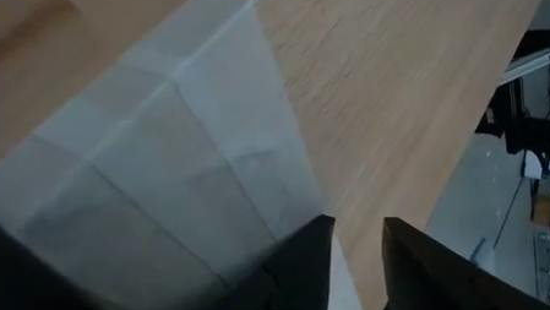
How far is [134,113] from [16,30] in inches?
7.01

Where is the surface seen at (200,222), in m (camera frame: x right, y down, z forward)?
(-0.014, 0.013, 0.076)

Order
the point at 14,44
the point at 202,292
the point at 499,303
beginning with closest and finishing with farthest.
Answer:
the point at 499,303 → the point at 202,292 → the point at 14,44

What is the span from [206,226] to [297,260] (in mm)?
19

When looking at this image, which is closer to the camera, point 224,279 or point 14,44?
point 224,279

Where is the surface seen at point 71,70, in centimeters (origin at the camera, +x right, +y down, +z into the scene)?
(-10.5, -4.4, 22.0)

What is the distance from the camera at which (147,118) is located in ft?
0.214

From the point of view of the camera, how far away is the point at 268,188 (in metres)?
0.089

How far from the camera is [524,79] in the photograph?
0.653 meters

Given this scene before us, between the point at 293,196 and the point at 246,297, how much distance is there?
37 mm

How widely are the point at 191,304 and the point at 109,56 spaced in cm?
19.0

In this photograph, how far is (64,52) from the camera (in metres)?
0.216

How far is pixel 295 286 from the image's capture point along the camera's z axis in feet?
0.216

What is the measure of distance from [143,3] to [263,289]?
0.707 feet

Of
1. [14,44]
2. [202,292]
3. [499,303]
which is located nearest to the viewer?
[499,303]

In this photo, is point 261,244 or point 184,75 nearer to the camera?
point 184,75

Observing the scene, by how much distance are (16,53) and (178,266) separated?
0.592 feet

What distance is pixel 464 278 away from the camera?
64 mm

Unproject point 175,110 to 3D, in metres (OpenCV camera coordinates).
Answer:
(-0.016, -0.007, 0.069)

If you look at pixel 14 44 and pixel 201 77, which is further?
pixel 14 44

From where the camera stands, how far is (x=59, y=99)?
219 mm

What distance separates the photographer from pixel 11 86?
20.5cm

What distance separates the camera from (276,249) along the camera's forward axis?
0.309ft
